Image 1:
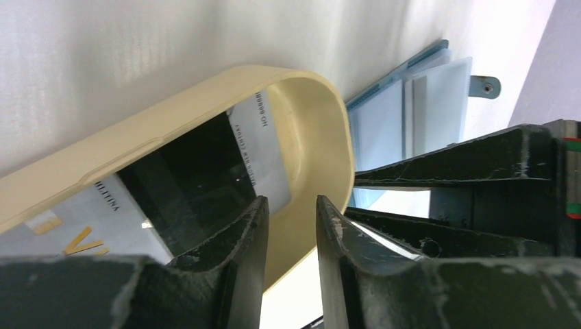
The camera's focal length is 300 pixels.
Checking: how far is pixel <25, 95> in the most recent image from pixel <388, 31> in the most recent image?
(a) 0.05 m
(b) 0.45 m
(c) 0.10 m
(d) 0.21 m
d
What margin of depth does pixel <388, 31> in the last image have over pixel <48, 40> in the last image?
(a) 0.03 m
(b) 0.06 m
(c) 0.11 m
c
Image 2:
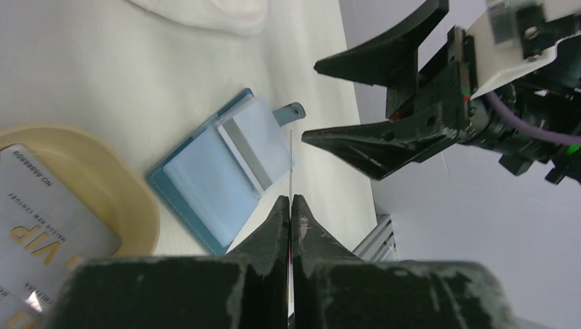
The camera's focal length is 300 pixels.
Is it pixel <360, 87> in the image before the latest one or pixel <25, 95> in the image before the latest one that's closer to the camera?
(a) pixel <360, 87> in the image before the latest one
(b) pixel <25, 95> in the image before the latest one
b
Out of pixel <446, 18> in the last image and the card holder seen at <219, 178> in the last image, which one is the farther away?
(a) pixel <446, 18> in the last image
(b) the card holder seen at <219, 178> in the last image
a
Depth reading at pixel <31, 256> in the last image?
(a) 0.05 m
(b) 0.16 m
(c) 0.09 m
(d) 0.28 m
b
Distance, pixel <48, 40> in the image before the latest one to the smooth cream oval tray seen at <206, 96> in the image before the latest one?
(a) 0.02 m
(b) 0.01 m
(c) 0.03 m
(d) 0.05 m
d
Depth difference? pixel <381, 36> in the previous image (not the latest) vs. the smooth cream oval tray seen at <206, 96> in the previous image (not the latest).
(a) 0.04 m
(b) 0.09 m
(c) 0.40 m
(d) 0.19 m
b
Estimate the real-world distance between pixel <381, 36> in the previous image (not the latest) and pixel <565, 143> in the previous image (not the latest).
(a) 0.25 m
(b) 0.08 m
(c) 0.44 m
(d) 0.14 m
d
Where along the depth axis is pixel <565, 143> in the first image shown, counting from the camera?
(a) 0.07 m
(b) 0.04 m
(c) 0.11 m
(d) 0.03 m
c
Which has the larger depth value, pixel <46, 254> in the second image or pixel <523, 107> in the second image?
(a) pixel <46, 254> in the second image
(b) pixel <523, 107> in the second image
b
